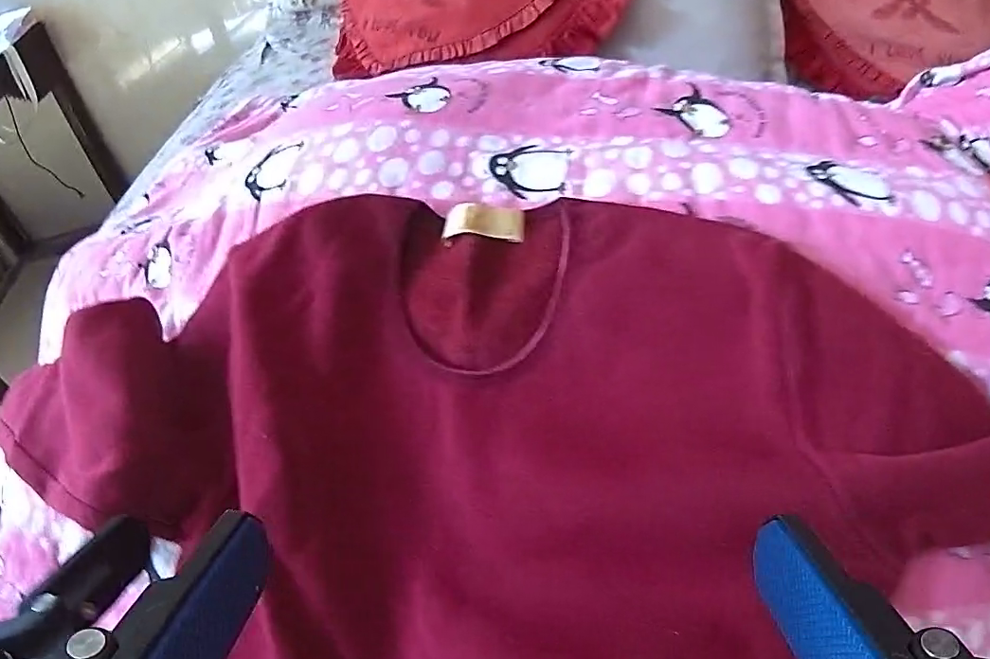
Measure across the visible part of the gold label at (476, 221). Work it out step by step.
Physical span ≈ 4.3 cm
Opposite edges: (445, 220), (523, 224)
Apparent span = √((523 - 445)² + (224 - 220)²) = 78 px
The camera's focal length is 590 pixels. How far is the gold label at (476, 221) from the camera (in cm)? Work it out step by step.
Distance = focal length · physical span / apparent span = 590 · 4.3 / 78 = 32.5 cm
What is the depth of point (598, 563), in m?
0.22
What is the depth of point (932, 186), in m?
0.27
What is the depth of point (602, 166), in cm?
33.4
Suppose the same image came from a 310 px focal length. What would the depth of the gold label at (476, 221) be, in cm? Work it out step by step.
Distance = focal length · physical span / apparent span = 310 · 4.3 / 78 = 17.1 cm
